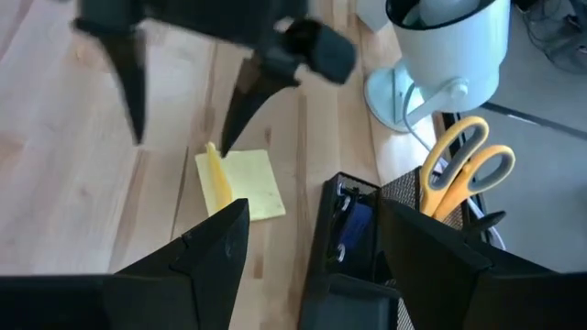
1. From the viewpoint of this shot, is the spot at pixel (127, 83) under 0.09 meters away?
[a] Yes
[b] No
[b] No
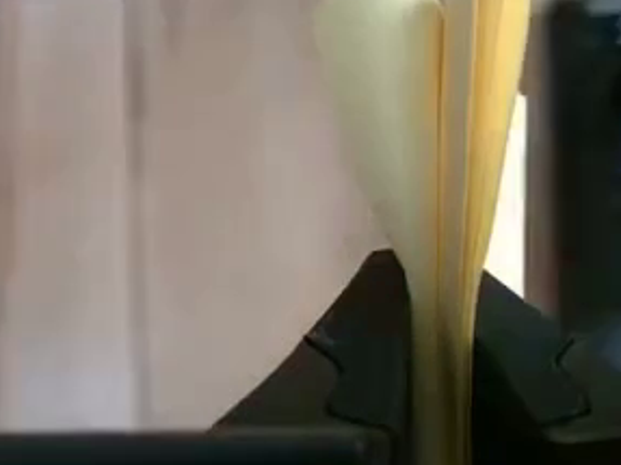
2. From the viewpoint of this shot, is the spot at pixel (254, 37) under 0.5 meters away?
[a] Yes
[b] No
[a] Yes
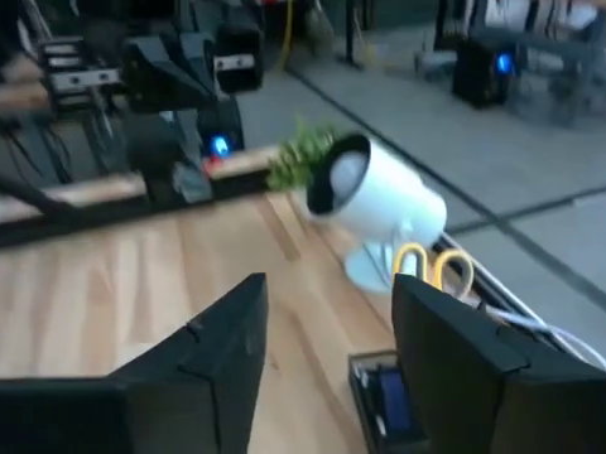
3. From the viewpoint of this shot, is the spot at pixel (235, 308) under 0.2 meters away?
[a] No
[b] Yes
[b] Yes
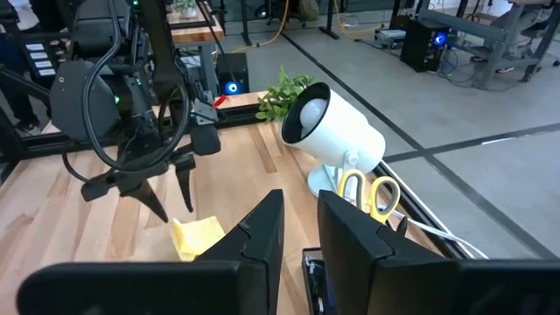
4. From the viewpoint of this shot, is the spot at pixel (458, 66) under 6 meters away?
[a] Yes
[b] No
[a] Yes
